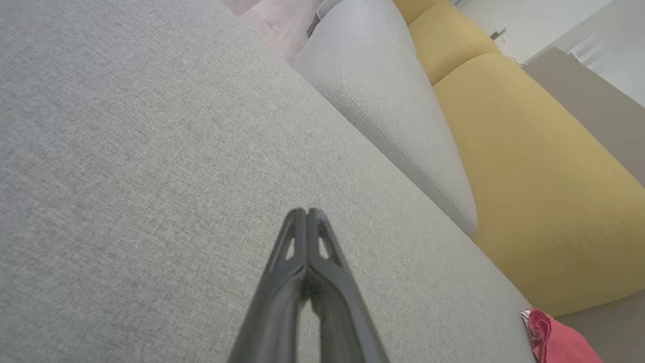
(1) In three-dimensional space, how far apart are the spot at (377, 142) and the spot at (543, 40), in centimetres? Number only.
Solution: 166.1
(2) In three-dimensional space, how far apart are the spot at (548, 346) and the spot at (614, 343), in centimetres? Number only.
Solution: 55.4
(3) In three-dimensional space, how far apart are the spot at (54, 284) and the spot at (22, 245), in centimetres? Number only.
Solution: 2.0
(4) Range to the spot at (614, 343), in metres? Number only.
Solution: 0.774
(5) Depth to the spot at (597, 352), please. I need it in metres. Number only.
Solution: 0.788
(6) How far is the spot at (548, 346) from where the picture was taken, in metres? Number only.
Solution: 0.442
